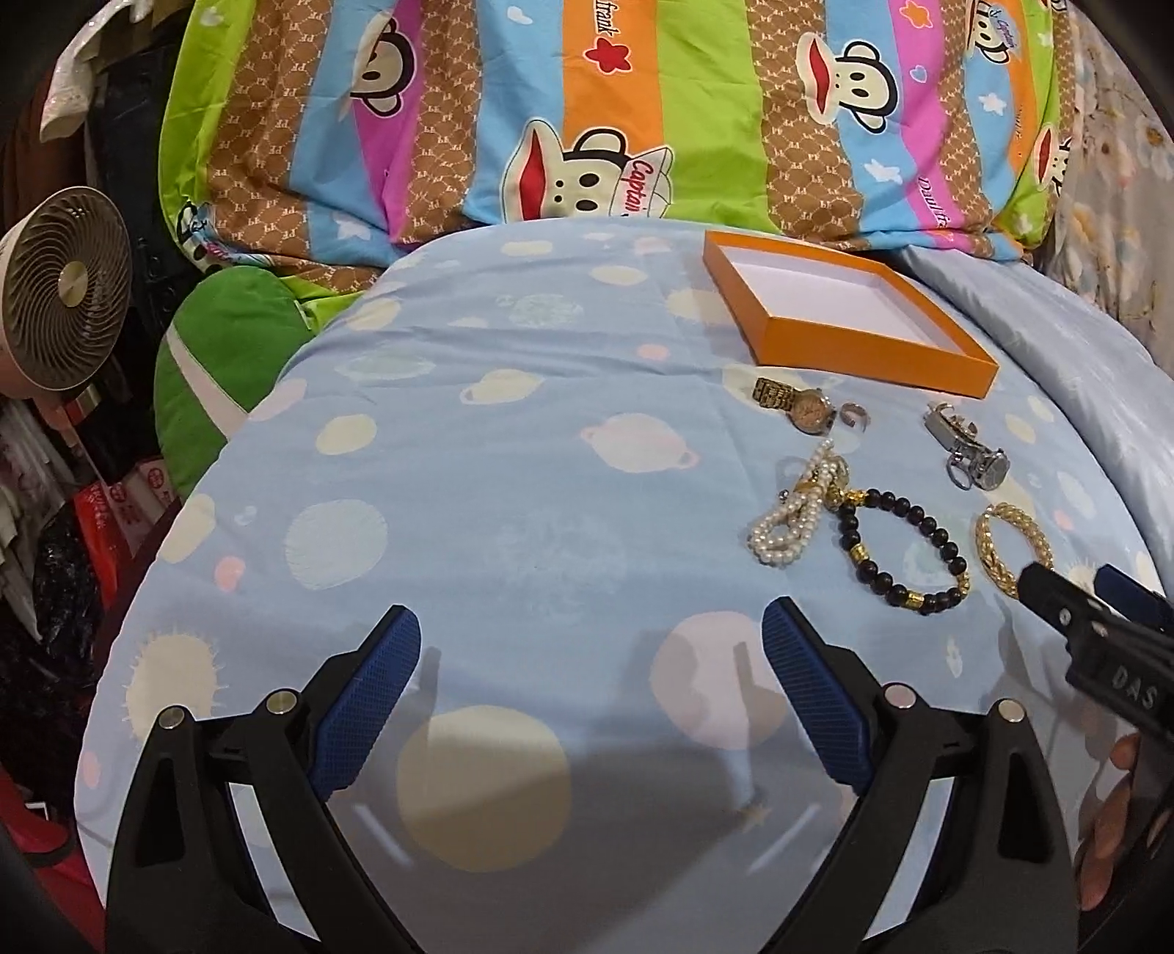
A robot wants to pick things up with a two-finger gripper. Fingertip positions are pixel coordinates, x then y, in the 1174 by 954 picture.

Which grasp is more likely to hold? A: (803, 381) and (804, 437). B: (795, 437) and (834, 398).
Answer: B

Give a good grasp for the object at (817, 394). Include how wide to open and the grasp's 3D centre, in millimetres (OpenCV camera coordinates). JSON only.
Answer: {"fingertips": [[777, 424], [825, 391]], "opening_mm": 54, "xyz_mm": [115, -37, 220]}

